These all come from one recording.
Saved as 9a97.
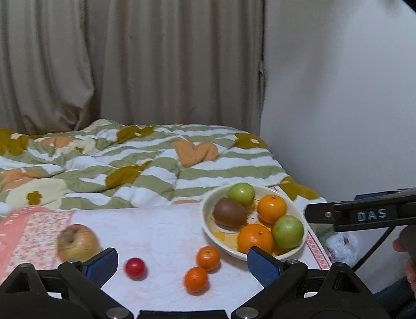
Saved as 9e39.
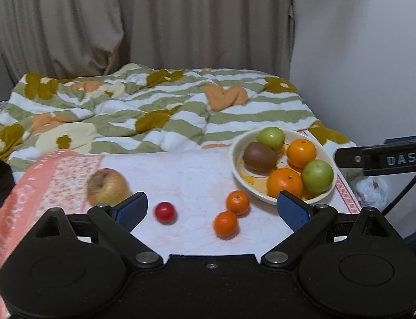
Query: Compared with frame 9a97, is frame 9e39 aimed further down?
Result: Yes
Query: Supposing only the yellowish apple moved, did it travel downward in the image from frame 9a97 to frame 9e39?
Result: No
